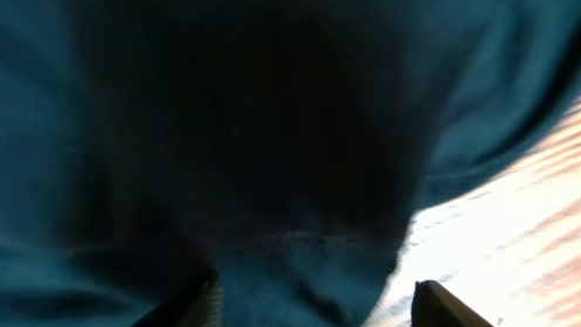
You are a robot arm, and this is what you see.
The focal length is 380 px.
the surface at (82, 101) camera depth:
4 inches
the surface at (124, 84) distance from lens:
4 inches
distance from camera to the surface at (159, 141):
4 inches
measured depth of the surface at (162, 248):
4 inches
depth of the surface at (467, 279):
5 inches
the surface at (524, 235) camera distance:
4 inches
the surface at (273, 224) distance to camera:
4 inches
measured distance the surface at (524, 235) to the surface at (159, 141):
4 inches
